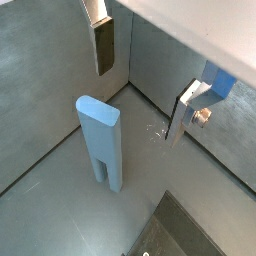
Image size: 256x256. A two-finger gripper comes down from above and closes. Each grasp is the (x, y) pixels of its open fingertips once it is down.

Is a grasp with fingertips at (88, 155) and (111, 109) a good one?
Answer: Yes

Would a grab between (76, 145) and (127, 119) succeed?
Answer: Yes

